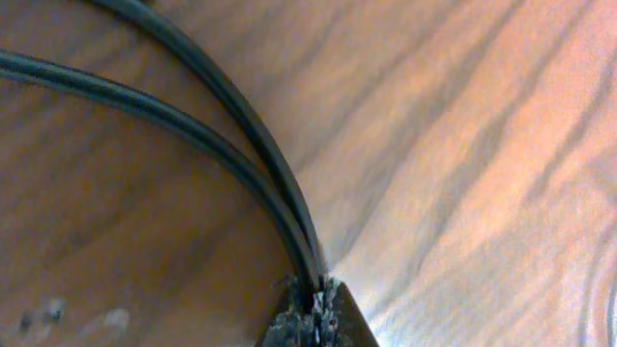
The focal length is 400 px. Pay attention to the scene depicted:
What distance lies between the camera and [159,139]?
0.083 m

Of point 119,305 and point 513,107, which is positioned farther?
point 513,107

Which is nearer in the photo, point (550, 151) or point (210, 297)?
point (210, 297)

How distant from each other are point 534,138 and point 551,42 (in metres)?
0.027

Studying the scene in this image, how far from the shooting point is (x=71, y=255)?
80mm

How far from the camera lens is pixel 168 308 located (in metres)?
0.088

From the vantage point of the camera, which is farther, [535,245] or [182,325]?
[535,245]

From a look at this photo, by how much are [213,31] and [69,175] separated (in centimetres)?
4.1

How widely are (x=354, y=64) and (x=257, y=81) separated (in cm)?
2.4

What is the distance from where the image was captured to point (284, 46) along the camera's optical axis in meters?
0.089

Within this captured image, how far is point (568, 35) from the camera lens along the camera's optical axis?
0.375 ft

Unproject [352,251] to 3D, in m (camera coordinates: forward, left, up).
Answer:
(0.101, -0.011, -0.020)

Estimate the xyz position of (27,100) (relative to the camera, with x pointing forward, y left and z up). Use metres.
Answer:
(0.075, 0.053, 0.014)

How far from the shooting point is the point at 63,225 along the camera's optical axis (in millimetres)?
79

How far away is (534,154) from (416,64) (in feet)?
0.155

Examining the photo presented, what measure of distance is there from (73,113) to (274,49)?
0.141ft

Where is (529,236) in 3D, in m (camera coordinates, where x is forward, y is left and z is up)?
(0.119, -0.066, -0.019)

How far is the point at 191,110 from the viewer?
3.31 inches

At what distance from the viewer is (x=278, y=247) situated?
9.4 cm

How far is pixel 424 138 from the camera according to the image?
103 millimetres

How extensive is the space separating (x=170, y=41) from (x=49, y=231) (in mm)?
45
